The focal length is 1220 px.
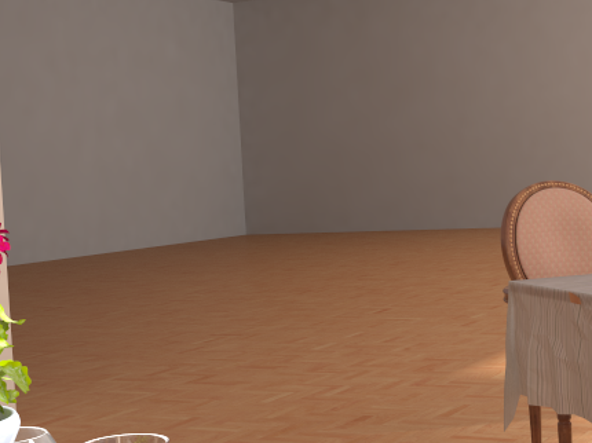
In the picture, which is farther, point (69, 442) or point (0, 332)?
point (69, 442)

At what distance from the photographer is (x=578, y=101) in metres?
18.1

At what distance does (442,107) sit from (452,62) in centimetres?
73

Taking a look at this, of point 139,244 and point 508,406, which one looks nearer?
point 508,406

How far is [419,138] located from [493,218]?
178cm

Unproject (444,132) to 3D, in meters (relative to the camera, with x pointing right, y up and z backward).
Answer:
(2.34, 1.40, -19.25)

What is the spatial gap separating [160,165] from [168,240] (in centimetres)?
118

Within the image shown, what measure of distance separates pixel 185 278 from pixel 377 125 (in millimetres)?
8067

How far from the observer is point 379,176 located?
65.1ft

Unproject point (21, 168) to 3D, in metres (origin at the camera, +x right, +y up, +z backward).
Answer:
(-3.66, 0.71, -16.41)

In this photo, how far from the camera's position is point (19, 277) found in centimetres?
1395

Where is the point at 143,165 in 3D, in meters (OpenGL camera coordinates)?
(-2.32, 0.85, -18.74)

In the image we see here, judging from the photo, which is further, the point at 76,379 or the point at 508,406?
the point at 76,379

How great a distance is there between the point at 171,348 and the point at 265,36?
553 inches

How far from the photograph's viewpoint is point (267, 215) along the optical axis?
20963 mm

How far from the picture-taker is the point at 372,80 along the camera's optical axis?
19.8m

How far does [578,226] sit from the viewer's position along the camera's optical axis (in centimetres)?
384

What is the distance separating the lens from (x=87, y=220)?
1755 centimetres

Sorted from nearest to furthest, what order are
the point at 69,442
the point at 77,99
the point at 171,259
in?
the point at 69,442 → the point at 171,259 → the point at 77,99

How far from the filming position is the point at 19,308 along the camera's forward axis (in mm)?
10259

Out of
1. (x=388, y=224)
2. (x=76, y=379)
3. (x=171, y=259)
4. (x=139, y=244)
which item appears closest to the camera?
(x=76, y=379)

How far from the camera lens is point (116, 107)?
1820 cm

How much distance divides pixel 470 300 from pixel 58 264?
8109 mm
